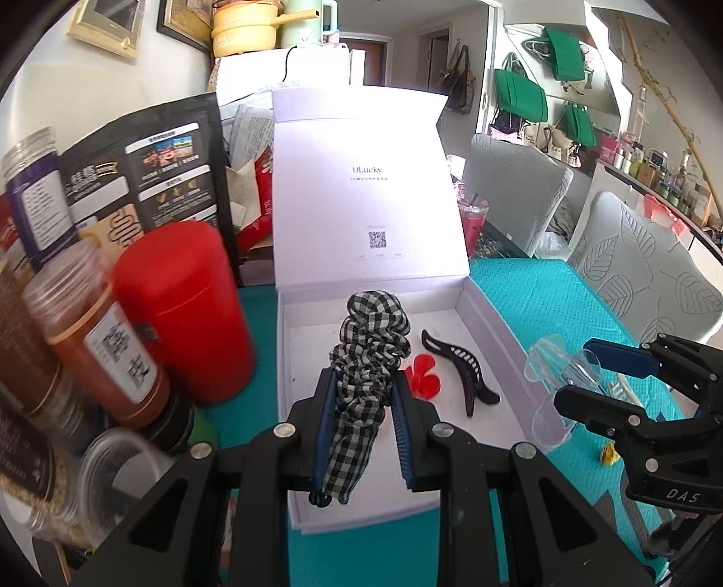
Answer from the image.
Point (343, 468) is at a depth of 4 inches.
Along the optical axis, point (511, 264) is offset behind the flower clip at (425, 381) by 7 inches.
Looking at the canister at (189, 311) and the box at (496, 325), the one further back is the box.
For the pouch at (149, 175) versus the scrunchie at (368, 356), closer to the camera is the scrunchie.
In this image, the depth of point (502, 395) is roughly 10 inches.
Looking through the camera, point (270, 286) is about 15 inches away.
